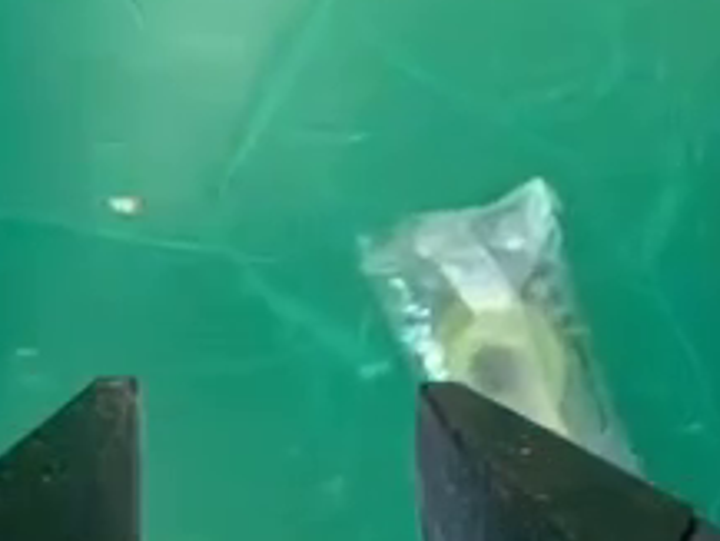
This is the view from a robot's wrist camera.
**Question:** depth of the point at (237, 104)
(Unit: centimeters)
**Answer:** It's 18.6 centimeters away.

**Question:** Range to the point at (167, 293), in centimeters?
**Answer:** Estimated at 18.7 centimeters.

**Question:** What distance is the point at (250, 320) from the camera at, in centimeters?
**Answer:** Depth: 19.3 centimeters.

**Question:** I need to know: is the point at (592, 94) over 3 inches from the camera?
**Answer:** Yes

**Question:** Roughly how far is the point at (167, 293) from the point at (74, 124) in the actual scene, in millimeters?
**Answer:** Roughly 34 millimeters in a straight line.

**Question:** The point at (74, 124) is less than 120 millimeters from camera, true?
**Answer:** No

